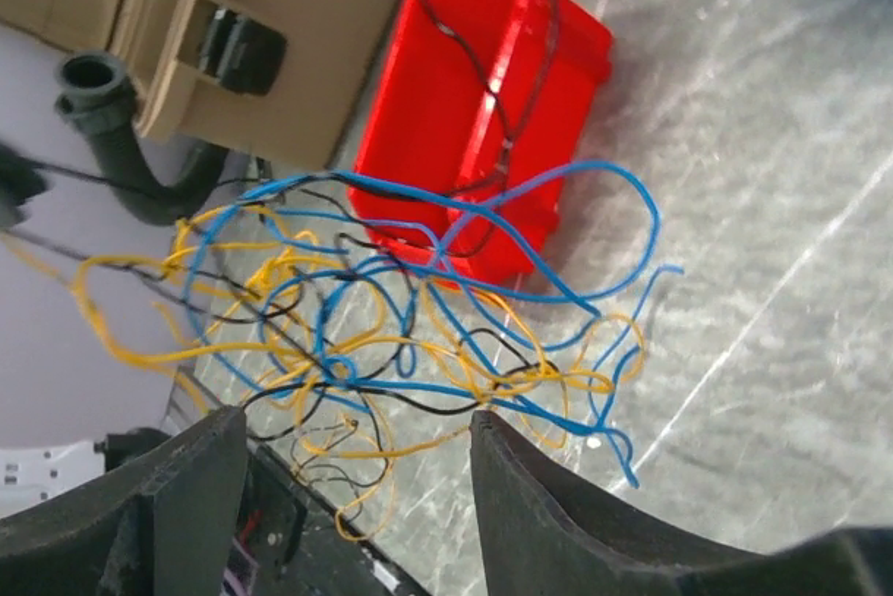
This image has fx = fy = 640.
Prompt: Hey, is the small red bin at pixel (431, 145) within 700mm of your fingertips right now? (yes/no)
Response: yes

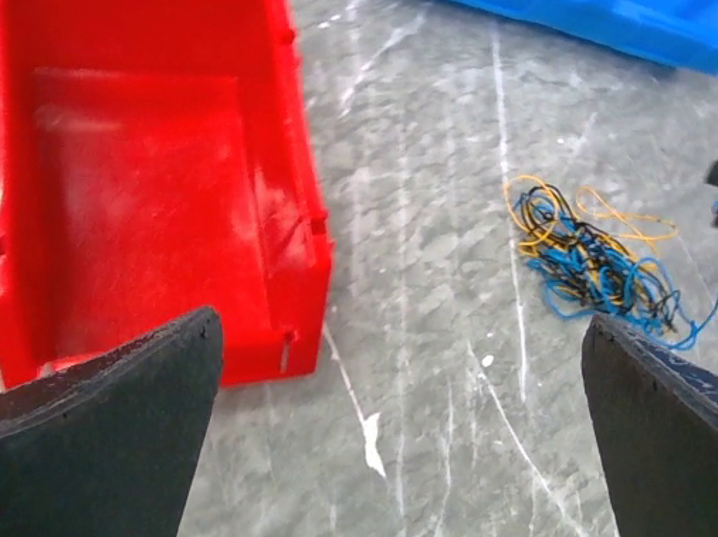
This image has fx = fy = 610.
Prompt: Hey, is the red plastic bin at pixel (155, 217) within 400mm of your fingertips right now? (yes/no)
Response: yes

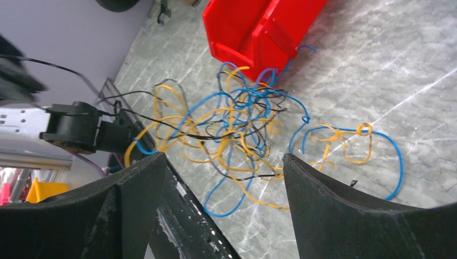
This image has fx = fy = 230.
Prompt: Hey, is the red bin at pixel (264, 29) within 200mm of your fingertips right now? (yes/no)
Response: yes

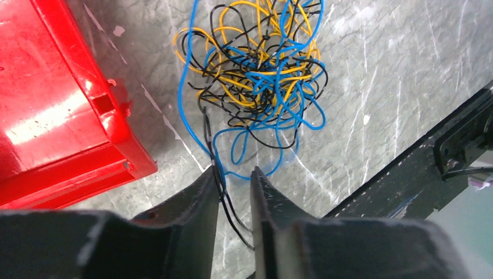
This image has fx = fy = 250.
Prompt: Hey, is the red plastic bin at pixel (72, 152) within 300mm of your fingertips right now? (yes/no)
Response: yes

